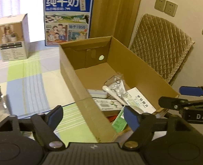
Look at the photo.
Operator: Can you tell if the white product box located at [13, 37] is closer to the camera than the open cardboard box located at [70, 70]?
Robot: No.
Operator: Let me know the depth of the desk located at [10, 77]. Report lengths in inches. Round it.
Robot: Maybe 16 inches.
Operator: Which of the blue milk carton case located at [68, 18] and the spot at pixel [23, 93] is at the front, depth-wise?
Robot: Should be the spot at pixel [23, 93].
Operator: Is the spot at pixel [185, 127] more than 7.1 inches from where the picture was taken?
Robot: No.
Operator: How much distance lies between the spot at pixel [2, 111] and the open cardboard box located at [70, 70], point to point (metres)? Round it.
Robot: 0.22 metres
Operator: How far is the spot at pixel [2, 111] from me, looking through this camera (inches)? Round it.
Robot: The camera is 10 inches from the spot at pixel [2, 111].
